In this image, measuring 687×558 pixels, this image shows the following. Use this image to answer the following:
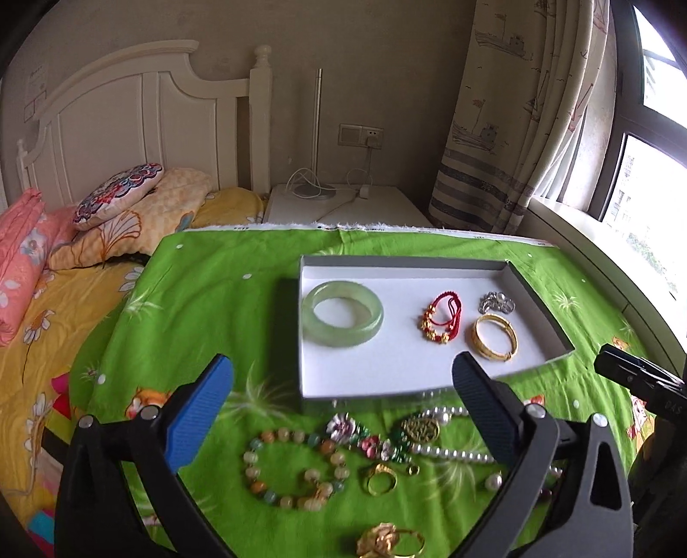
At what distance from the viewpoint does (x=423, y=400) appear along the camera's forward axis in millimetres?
184

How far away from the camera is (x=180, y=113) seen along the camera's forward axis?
2.294 ft

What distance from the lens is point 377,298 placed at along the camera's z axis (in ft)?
0.86

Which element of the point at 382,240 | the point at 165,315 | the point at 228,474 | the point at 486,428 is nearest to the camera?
the point at 486,428

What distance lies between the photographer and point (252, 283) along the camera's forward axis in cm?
28.9

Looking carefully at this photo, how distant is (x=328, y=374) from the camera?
0.21 m

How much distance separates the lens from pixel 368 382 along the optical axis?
207 mm

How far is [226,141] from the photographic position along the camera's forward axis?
2.668ft

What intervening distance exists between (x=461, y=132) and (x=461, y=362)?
0.84 meters

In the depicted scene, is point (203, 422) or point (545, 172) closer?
point (203, 422)

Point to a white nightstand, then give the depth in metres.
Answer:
[344,203], 0.855 metres

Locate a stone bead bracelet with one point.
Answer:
[296,466]

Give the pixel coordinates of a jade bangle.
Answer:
(341,320)

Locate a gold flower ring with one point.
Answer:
(389, 544)

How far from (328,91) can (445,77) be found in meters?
0.47

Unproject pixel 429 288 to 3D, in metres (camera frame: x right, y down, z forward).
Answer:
(0.104, 0.012, 0.310)

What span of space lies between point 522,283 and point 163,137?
3.787 ft

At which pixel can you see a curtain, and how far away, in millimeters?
[508, 126], 599 millimeters

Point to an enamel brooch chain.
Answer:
(366,439)

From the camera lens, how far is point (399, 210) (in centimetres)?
86.7

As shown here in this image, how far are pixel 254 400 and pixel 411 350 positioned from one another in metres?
0.14

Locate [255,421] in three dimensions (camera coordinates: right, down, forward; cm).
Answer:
(-6.5, 10.5, 17.0)

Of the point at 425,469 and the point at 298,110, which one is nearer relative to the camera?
the point at 425,469
